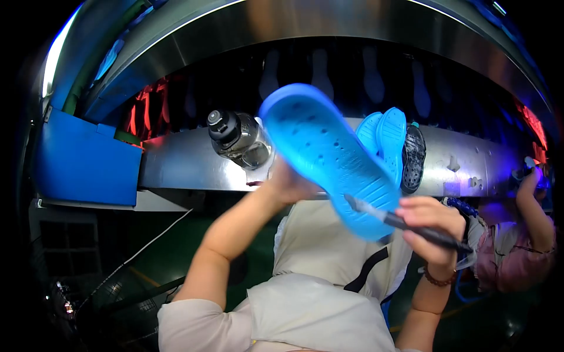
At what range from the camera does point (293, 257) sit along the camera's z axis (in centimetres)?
41.5

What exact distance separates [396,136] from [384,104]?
22.4 centimetres

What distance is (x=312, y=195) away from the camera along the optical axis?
295mm

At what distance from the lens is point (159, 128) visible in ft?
2.440

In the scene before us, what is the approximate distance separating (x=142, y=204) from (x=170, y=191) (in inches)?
6.75

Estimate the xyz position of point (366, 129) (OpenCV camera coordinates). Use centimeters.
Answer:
(22.1, -16.6, 47.6)

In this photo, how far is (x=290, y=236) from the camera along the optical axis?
1.593 feet

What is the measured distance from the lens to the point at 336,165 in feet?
0.688

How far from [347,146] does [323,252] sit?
11.01 inches

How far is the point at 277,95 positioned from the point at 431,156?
0.540m

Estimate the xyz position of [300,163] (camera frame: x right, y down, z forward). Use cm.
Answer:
(1.0, -2.6, 20.3)

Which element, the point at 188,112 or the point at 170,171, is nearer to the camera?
the point at 170,171

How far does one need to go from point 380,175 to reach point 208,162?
1.840 ft

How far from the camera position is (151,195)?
2.323 ft

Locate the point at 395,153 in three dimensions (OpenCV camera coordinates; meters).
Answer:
(0.291, -0.091, 0.439)

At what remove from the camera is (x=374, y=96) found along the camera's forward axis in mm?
544

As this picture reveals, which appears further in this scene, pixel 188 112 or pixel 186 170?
pixel 188 112

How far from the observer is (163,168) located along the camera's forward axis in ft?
2.046

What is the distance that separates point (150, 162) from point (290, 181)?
75.3cm

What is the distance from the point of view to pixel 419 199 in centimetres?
17.0
